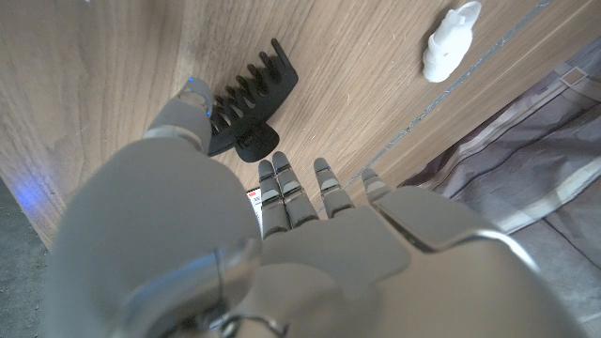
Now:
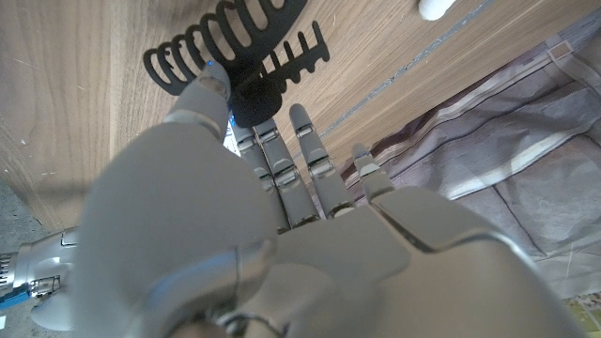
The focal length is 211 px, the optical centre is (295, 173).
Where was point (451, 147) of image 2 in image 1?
[482, 182]
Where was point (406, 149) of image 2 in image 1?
[433, 188]
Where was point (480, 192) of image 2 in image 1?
[529, 227]
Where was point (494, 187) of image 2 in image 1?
[545, 220]
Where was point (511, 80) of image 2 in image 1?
[529, 109]
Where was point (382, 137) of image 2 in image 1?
[405, 178]
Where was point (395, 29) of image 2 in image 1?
[404, 92]
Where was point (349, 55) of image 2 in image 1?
[364, 119]
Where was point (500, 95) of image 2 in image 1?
[521, 124]
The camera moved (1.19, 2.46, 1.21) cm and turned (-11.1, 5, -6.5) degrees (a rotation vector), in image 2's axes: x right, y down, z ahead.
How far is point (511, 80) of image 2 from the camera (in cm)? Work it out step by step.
In image 1: (529, 109)
Lens distortion: small, but non-square pixels can throw off triangulation
Estimated depth ≈ 44.3 cm
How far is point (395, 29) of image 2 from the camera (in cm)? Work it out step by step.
In image 1: (404, 92)
Lens distortion: small, but non-square pixels can throw off triangulation
Estimated depth ≈ 25.6 cm
